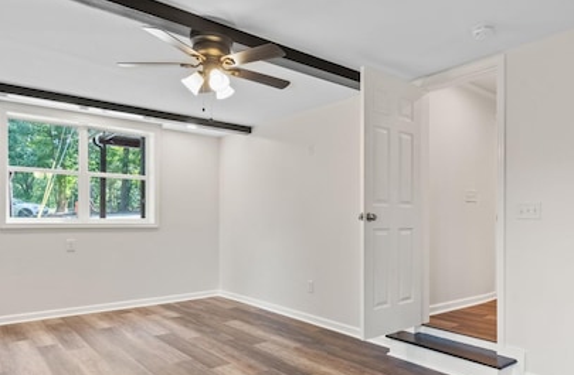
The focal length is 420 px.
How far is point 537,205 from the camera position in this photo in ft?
8.81

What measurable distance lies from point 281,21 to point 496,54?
5.29ft

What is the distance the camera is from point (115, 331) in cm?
438

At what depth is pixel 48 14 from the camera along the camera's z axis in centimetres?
285

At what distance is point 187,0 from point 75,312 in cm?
410

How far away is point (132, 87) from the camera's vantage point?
4313 mm

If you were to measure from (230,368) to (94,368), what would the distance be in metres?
1.05

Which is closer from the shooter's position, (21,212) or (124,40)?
(124,40)

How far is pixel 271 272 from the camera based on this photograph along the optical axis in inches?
208

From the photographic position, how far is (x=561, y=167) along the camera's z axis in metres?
2.58

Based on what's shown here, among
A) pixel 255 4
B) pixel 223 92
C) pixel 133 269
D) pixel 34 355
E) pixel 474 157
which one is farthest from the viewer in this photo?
pixel 133 269

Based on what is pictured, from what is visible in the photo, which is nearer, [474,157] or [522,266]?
[522,266]

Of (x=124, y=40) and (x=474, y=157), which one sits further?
(x=474, y=157)

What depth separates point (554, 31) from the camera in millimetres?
2644

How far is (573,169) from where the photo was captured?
2.52 metres

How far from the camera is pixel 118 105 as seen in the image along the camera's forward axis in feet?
16.4

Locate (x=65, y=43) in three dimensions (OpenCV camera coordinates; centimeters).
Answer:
(-153, -100, 329)

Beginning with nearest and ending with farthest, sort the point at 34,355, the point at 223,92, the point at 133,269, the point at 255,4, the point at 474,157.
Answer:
the point at 255,4 → the point at 223,92 → the point at 34,355 → the point at 474,157 → the point at 133,269

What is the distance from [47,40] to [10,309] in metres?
3.14

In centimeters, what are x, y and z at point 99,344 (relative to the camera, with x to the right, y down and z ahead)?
(-169, 146, 395)

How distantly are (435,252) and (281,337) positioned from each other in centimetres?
179

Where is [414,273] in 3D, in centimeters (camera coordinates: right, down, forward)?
(112, 76, 347)

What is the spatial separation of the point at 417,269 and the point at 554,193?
1.31 m
